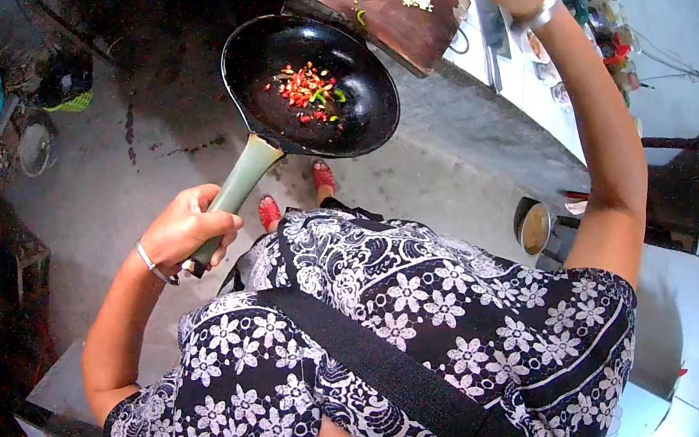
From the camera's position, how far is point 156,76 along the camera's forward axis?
1018 millimetres

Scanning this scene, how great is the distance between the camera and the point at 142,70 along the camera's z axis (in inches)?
39.71

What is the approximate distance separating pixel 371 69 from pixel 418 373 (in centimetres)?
55.7

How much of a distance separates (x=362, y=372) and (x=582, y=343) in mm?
161

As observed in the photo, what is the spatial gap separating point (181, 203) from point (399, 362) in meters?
0.24

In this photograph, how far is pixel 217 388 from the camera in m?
0.15

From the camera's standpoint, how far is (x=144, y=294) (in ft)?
0.69

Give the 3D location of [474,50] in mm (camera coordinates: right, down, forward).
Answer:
(315, -404, 571)

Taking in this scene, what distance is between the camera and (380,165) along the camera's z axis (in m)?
1.39

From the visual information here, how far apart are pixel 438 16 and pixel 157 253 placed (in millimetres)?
654

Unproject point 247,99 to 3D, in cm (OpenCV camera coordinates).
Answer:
(-18.6, -22.0, 47.7)

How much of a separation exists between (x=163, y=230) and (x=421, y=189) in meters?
1.39

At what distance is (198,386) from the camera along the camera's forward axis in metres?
0.15

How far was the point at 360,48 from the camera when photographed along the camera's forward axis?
529 millimetres

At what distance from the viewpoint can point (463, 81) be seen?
24.53 inches

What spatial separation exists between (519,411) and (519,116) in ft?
2.59

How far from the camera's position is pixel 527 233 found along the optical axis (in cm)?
162.0

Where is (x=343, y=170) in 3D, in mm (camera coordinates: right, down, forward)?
(-30, -230, 1377)
